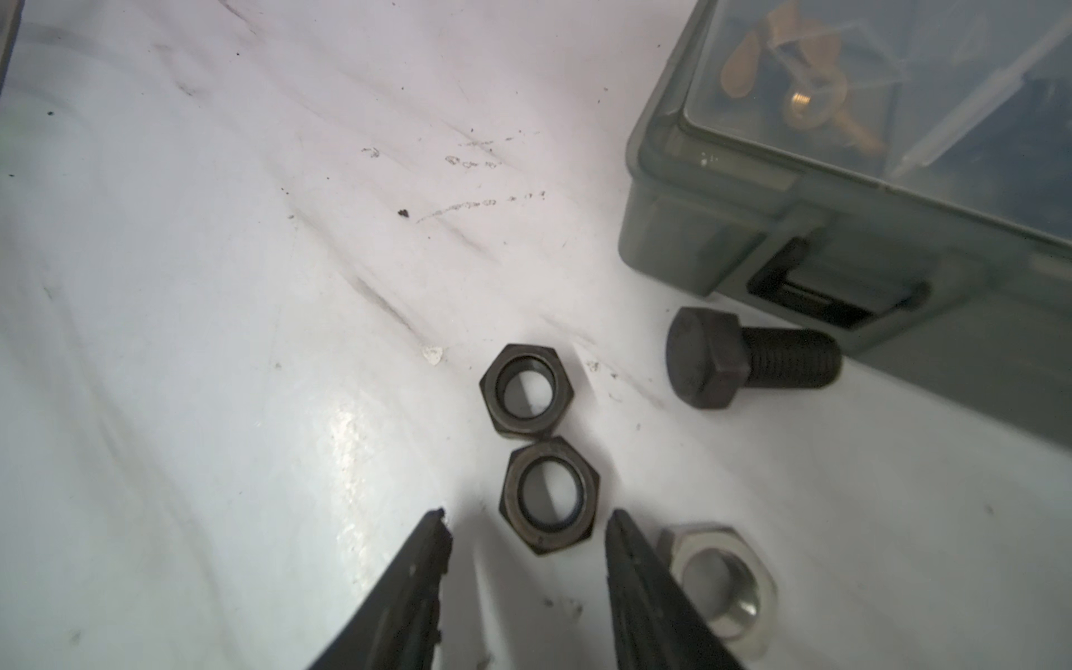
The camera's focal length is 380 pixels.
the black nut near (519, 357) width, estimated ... 2.3 centimeters
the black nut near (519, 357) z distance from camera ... 10.5 centimeters
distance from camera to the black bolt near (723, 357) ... 9.0 centimeters
